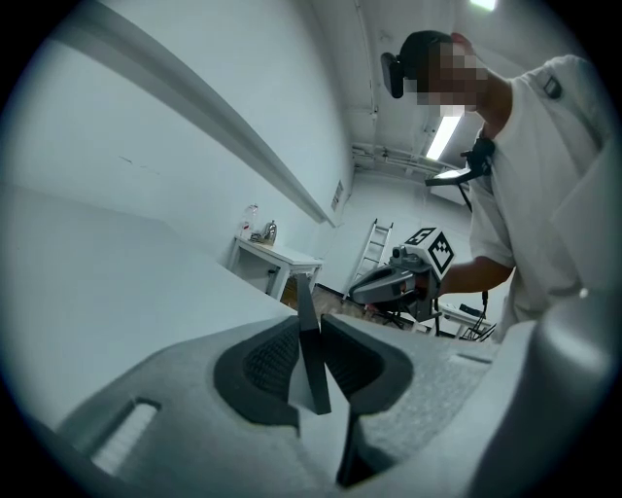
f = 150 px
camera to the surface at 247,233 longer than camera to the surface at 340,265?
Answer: no
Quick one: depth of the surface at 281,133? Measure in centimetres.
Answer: 94.6 centimetres
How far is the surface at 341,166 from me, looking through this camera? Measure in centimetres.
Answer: 238.9 centimetres
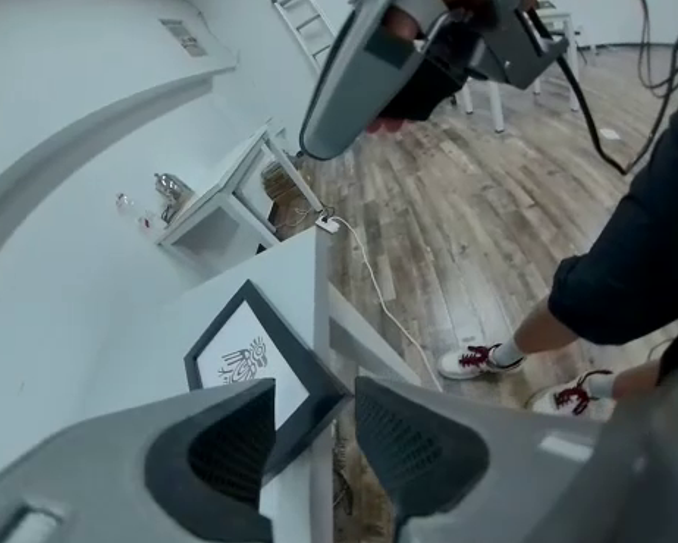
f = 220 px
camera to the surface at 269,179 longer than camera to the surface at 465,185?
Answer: yes
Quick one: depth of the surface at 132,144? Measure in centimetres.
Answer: 86.5 centimetres
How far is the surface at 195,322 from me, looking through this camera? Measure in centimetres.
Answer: 25.4 centimetres
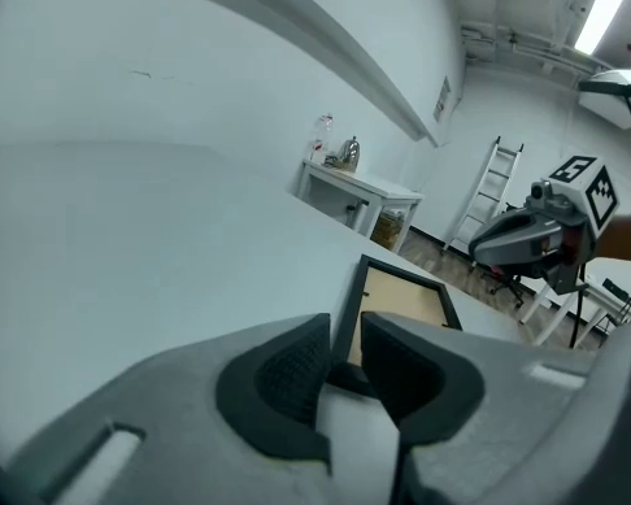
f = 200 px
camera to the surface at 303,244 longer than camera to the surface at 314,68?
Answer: no
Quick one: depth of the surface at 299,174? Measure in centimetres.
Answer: 114.0 centimetres
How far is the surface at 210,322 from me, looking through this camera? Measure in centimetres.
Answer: 12.9 centimetres
